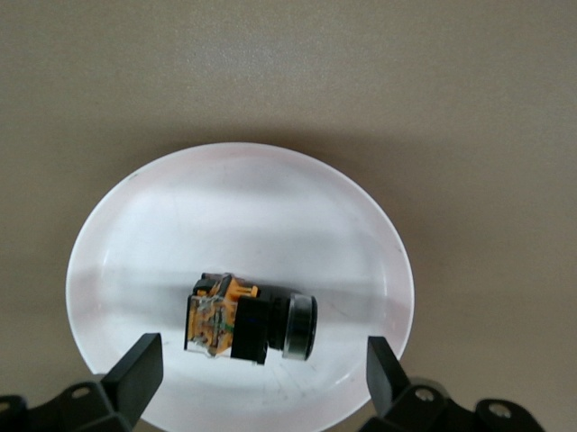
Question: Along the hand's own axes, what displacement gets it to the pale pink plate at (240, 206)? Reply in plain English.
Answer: Shift 1.6 cm to the left, 6.2 cm up and 3.1 cm forward.

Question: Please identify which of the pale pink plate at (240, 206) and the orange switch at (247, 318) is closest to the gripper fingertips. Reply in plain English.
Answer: The orange switch sits closer.

